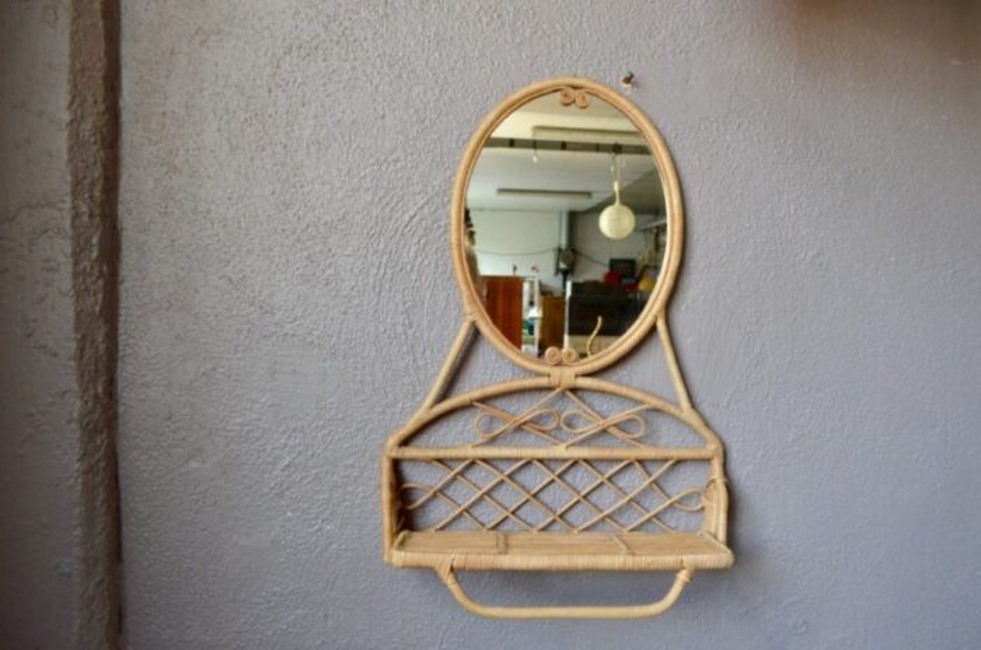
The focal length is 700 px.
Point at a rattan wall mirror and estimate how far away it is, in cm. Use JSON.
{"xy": [562, 327], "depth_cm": 89.1}
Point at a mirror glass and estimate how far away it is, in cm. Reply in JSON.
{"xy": [565, 226], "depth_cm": 91.0}
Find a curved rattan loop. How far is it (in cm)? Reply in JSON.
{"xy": [562, 608], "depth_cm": 83.5}
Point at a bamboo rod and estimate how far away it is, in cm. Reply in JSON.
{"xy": [557, 454], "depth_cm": 87.9}
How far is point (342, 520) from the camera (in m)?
0.879
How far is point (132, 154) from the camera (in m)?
0.847
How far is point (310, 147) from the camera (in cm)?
86.6
